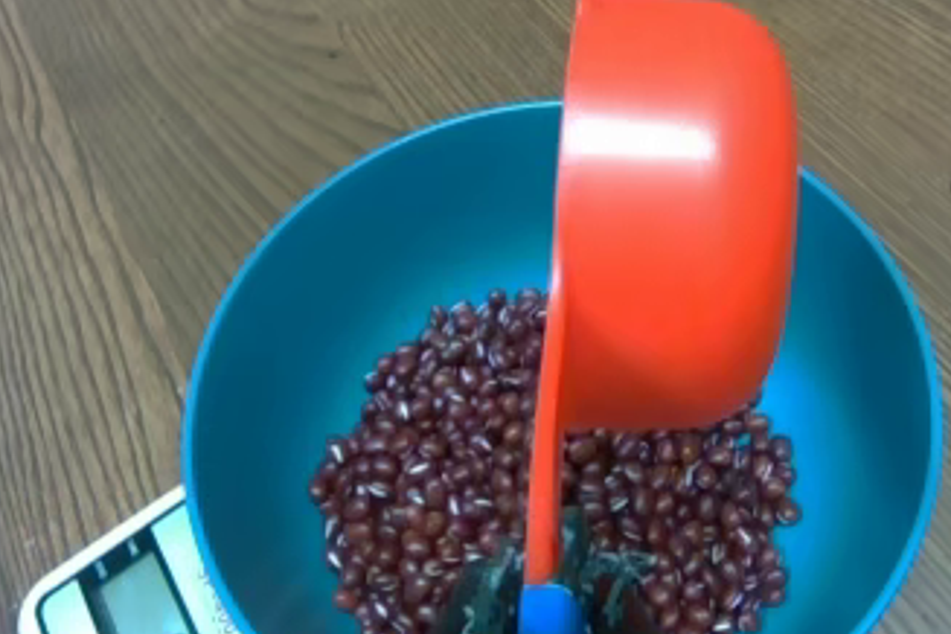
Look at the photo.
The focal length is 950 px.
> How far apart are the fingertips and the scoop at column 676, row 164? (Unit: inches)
Close to 2 in.
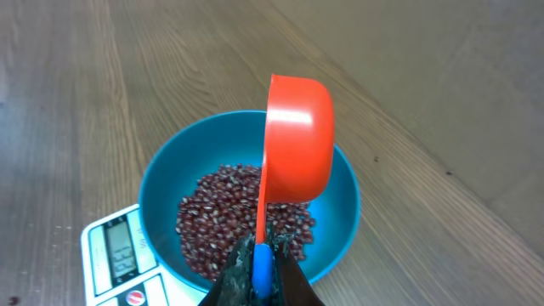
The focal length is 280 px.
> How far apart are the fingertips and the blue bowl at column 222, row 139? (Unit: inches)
Close to 8 in.
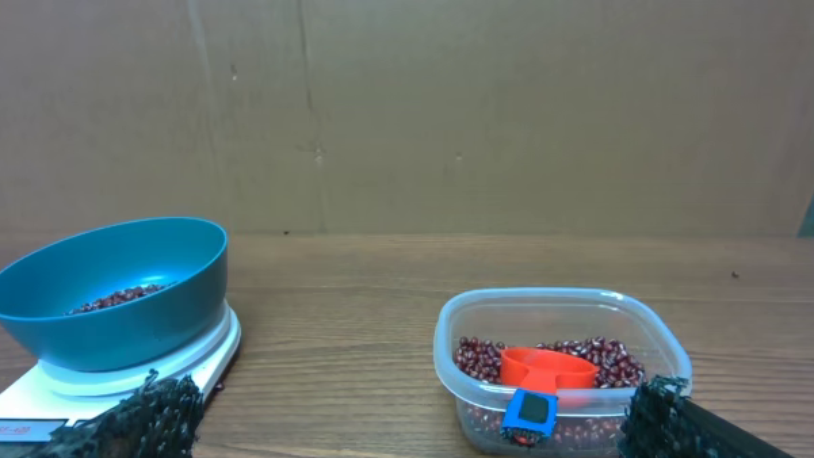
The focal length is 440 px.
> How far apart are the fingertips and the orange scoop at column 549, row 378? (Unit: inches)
Close to 7 in.
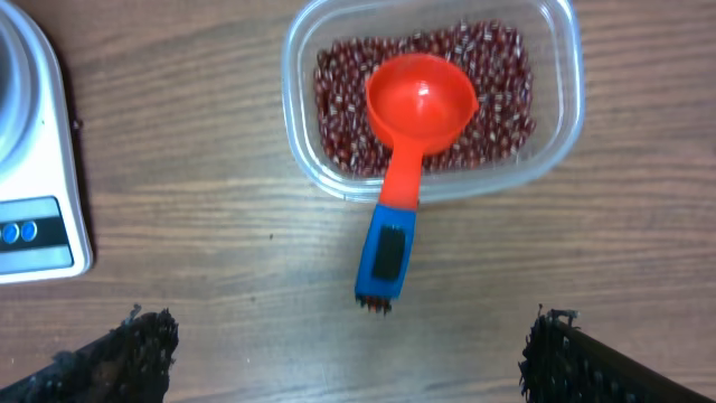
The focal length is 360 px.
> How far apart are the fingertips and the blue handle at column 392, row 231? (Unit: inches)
Close to 4 in.
